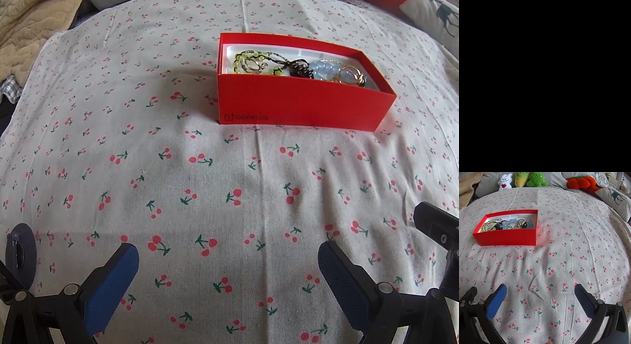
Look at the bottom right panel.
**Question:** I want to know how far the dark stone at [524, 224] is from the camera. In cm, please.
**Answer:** 18.0 cm

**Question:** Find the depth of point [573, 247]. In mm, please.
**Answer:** 207 mm

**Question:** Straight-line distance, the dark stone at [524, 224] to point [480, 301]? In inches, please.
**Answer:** 7.0 in

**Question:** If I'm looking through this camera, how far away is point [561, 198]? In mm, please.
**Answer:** 345 mm

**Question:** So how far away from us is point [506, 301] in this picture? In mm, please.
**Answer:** 129 mm

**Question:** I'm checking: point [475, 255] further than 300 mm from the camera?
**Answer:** no

